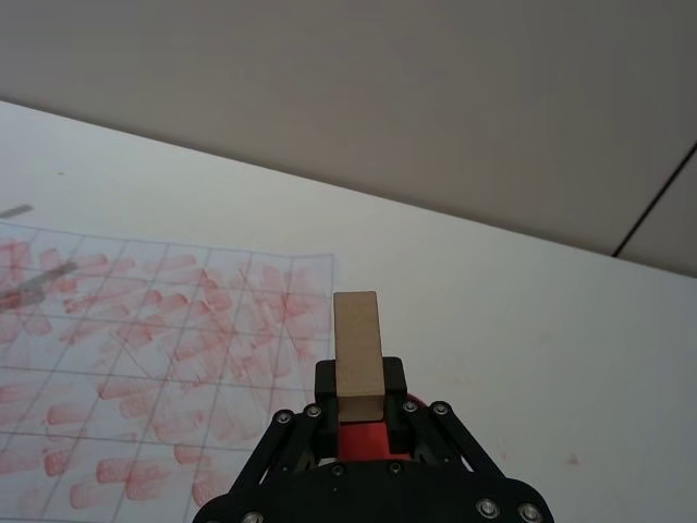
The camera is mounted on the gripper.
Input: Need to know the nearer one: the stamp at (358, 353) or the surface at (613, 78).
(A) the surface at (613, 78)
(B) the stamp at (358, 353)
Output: B
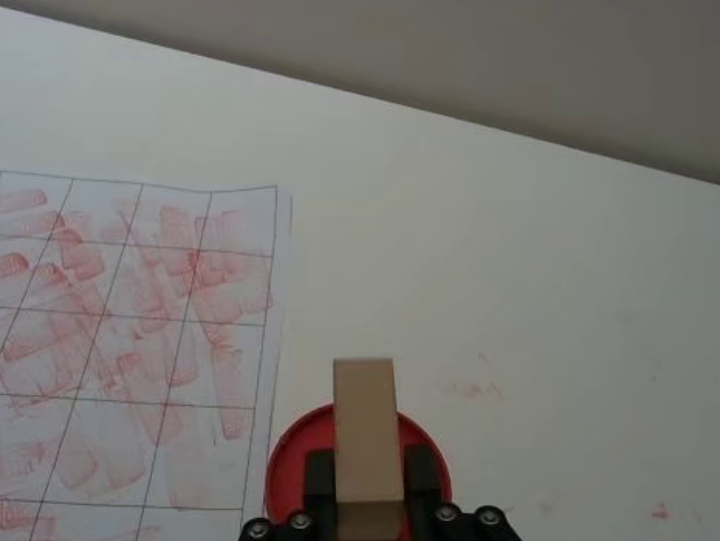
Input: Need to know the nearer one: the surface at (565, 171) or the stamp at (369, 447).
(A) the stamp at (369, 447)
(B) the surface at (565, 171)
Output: A
